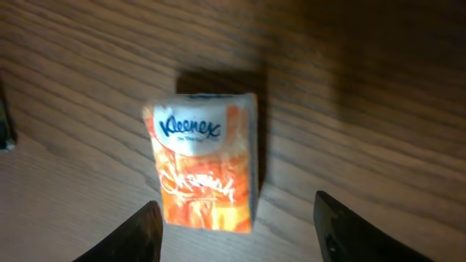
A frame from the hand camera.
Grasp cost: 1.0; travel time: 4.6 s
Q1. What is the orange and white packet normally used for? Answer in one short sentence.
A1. It holds paper tissues for wiping the nose, face or hands.

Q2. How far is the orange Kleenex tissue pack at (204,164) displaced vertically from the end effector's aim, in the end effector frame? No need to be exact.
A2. In the gripper's own frame, the orange Kleenex tissue pack at (204,164)'s up/down displacement from the approach line is 1 centimetre up.

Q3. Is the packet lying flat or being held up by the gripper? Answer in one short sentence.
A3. It is lying flat on the wooden surface.

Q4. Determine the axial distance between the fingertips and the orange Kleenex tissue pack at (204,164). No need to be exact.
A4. The approach depth from the fingertips to the orange Kleenex tissue pack at (204,164) is about 2 centimetres.

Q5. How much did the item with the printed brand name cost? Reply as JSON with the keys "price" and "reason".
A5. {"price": null, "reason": "The photo can't show what it cost."}

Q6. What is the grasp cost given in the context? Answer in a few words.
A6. The grasp cost is 1.0.

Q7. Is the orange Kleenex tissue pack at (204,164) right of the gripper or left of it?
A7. In the photo, the orange Kleenex tissue pack at (204,164) is found to the left of the gripper.

